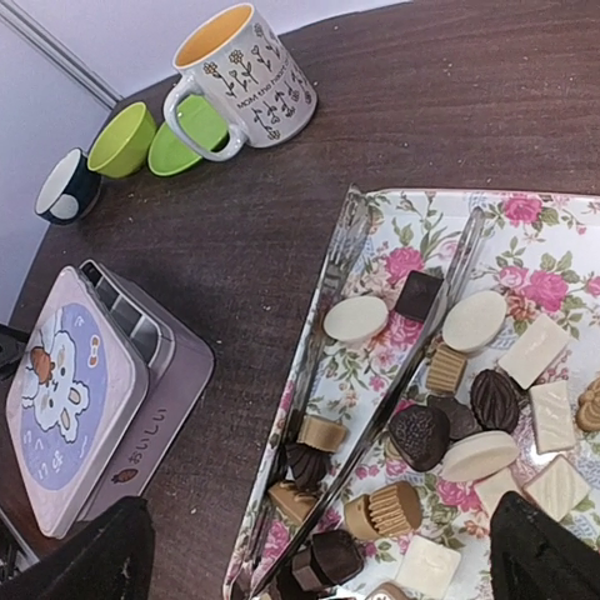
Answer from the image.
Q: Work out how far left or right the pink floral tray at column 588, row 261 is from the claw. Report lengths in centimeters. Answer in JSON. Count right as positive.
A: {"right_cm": 15.5}
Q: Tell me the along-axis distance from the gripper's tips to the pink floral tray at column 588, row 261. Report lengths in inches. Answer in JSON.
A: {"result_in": 5.3}
